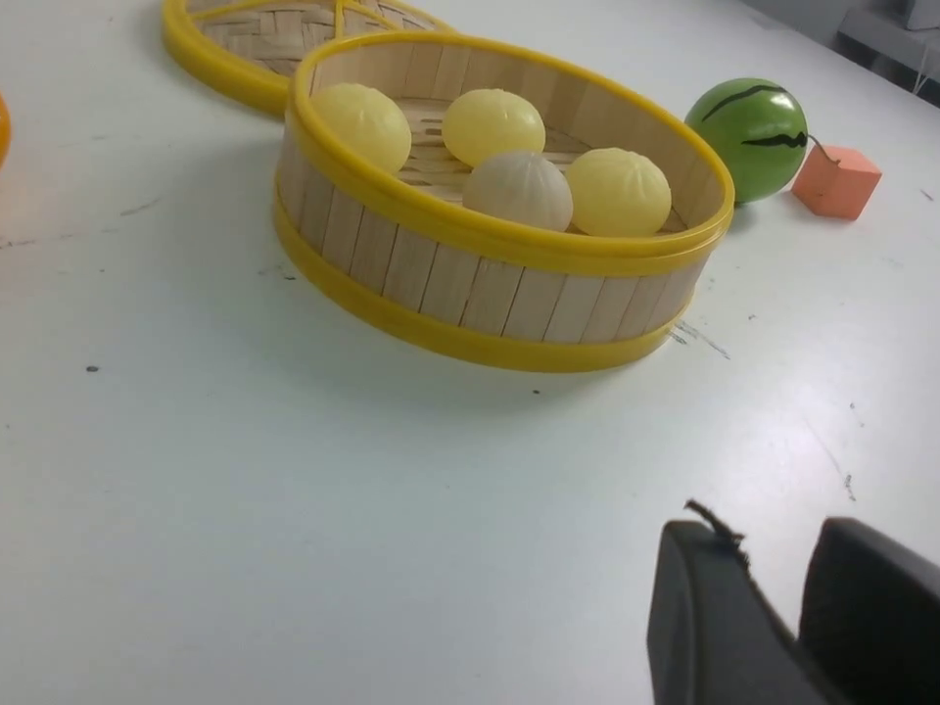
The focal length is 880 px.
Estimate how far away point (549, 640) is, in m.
0.28
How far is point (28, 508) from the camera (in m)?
0.28
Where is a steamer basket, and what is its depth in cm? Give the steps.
Location: (478, 293)
Endpoints: (282, 143), (705, 264)
Span in the image = sqrt((705 - 282)^2 + (264 - 143)^2) = 440 px
True span ≈ 19.9 cm
Distance from the camera = focal length * true span / span in the image = 880 * 19.9 / 440 = 39.8 cm
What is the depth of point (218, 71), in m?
0.52
